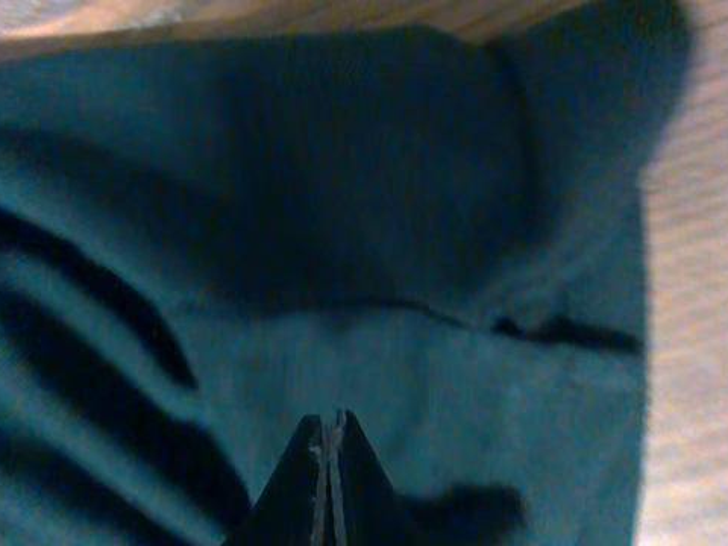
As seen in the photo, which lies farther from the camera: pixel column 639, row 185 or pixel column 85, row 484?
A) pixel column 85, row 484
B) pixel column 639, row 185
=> A
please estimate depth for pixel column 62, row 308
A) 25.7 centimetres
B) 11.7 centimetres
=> B
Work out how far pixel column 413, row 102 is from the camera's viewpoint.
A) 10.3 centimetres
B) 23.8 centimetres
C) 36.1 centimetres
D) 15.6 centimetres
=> A
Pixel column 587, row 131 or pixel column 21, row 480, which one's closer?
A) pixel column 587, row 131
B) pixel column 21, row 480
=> A
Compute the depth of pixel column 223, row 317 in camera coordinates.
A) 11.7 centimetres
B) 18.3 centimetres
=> A
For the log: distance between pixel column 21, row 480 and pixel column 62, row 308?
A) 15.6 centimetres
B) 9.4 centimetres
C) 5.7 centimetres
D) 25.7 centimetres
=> C
